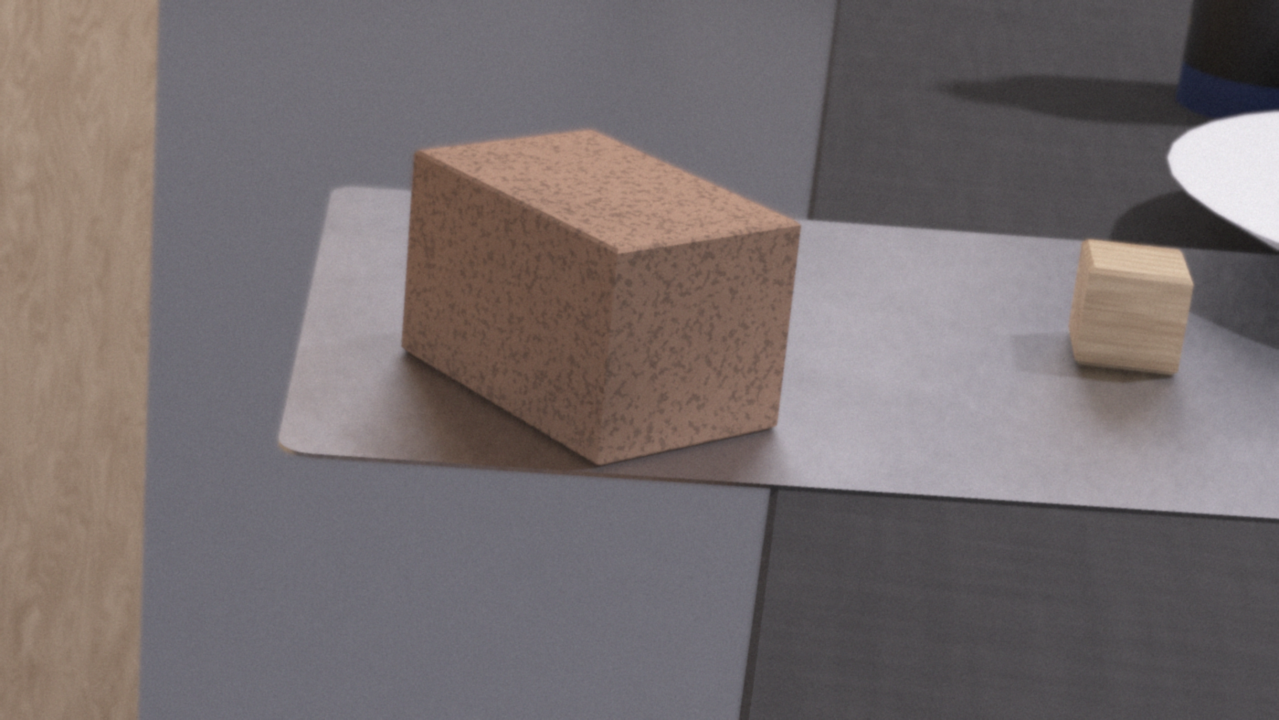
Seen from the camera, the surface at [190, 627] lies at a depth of 205 cm.
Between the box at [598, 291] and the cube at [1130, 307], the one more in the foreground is the box.
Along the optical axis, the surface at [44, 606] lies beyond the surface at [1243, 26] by 20 cm.
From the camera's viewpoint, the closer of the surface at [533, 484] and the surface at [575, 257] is the surface at [575, 257].
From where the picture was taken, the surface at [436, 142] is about 337 cm away.
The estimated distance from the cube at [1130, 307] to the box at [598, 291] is 17 cm.
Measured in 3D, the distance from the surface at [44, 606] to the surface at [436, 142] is 228 cm.
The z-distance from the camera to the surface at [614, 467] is 59 cm.
